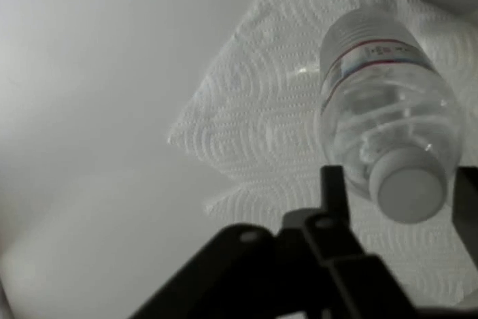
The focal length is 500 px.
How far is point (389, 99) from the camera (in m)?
0.183
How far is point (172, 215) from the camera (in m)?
0.403
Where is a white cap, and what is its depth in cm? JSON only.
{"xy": [408, 175], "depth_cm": 16.0}
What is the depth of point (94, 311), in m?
0.448
